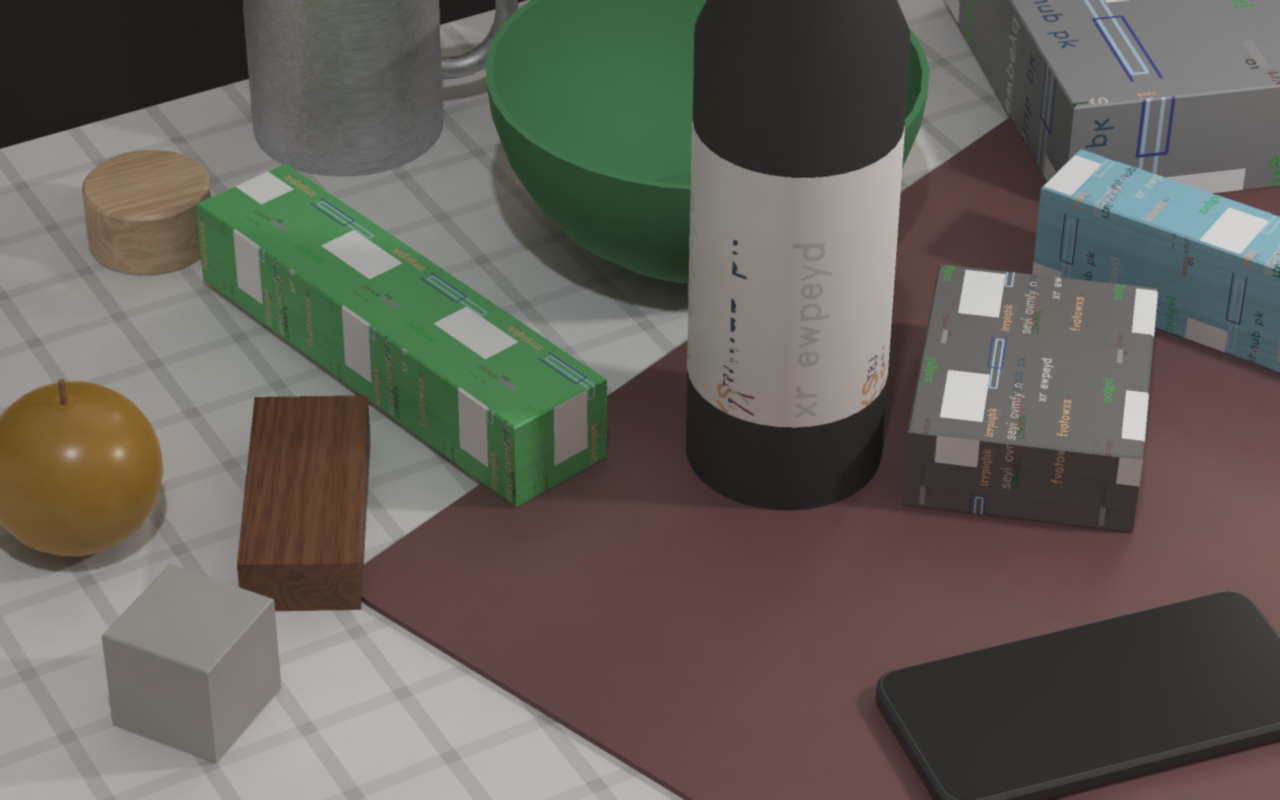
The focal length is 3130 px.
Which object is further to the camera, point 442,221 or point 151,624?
point 442,221

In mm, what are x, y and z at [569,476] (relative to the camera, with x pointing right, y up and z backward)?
(-27, -29, -1194)

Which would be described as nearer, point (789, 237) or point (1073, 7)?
point (789, 237)

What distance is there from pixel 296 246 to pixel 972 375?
27.5 centimetres

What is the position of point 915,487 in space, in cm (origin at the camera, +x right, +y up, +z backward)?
(10.4, -3.3, -117.7)

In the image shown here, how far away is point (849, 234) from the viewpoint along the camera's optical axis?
1.11 meters

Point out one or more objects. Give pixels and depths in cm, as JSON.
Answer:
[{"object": "block", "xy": [192, 662], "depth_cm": 105.2}]

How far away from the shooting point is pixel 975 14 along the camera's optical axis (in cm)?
143.5

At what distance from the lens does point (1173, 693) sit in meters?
1.09

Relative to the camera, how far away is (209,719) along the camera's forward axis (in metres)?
1.06

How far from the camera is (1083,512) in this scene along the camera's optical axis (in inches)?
46.04

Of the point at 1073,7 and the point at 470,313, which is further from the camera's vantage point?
the point at 1073,7

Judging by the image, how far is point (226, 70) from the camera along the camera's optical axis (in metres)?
1.65

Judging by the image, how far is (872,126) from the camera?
3.565 feet

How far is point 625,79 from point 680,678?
1.148 ft

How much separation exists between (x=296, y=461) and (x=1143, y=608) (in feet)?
1.04

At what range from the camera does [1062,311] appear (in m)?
1.22

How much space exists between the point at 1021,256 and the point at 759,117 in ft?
0.88
